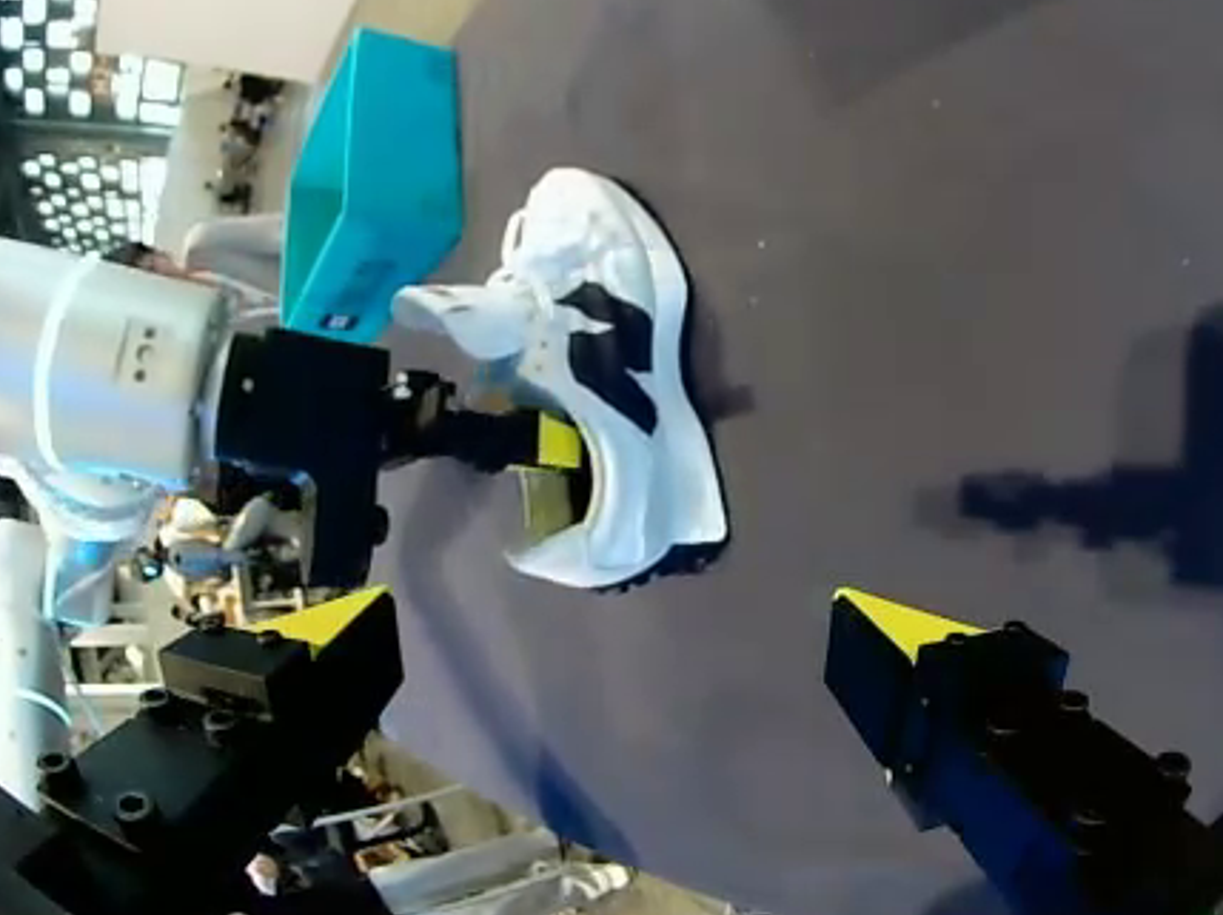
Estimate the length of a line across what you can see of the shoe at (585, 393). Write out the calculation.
Physical size ≈ 22.4 cm
Edges: (508, 227), (663, 557)
Size in pixels = √((663 - 508)² + (557 - 227)²) = 365 px
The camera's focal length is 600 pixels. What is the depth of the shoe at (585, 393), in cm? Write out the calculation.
Distance = focal length × physical size / size in pixels = 600 × 22.4 / 365 = 36.8 cm
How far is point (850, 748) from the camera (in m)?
0.272
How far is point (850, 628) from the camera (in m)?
0.100
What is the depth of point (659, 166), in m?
0.402
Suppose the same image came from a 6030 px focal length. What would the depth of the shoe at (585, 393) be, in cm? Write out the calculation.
Distance = focal length × physical size / size in pixels = 6030 × 22.4 / 365 = 370.1 cm
